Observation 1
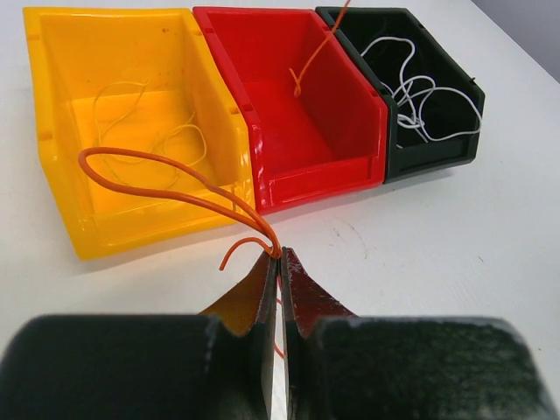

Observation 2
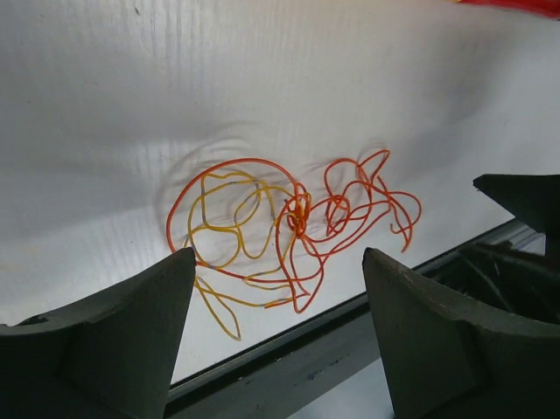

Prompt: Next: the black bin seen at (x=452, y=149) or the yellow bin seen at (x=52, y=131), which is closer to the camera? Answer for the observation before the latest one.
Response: yellow bin

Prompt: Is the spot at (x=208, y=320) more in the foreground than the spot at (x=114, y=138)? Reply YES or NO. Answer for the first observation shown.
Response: YES

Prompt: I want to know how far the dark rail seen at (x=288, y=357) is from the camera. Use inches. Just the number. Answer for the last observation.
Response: 13.1

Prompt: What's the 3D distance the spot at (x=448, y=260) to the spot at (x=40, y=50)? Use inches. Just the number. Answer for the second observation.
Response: 18.9

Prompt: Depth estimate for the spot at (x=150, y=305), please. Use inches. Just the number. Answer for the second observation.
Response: 3.9

